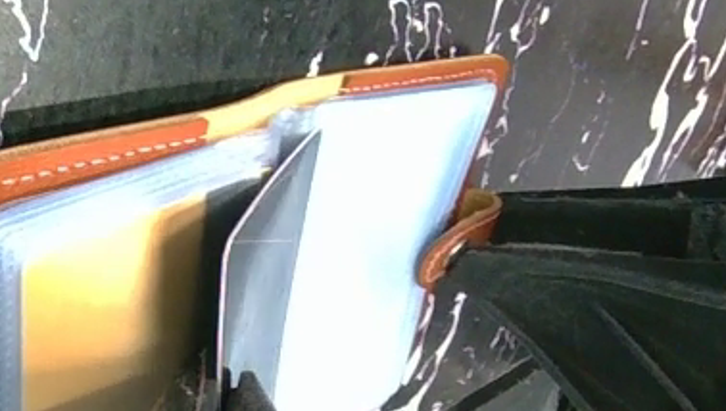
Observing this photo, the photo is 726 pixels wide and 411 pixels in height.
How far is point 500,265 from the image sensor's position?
22.0 cm

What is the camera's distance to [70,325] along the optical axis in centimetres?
12.4

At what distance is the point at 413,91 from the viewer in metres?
0.186

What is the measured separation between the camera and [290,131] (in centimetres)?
15.5

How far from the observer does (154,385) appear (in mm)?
149

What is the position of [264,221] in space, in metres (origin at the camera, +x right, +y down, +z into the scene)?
(-0.018, 0.003, 0.152)

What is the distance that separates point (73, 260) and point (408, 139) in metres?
0.091

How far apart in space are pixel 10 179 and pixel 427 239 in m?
0.129

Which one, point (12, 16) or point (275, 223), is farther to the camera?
point (275, 223)

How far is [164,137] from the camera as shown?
0.425ft

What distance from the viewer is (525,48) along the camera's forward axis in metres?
0.231

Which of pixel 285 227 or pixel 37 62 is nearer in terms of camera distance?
pixel 37 62

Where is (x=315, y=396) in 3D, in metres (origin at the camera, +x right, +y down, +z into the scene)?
(-0.012, 0.049, 0.210)

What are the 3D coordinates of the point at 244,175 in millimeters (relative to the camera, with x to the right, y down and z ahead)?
(-21, -5, 148)

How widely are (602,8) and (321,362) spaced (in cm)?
13.3

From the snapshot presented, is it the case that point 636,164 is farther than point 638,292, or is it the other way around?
point 636,164

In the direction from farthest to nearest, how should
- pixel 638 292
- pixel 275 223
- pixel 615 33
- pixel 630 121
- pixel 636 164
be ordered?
pixel 636 164 > pixel 630 121 > pixel 615 33 > pixel 638 292 > pixel 275 223

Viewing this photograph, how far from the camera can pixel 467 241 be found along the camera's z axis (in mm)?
227

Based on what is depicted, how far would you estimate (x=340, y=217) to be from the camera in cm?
18.2

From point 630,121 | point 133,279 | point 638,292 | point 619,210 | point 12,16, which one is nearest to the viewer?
point 12,16

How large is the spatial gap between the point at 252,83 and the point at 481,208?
9.9 cm

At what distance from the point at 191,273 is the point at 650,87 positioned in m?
0.227
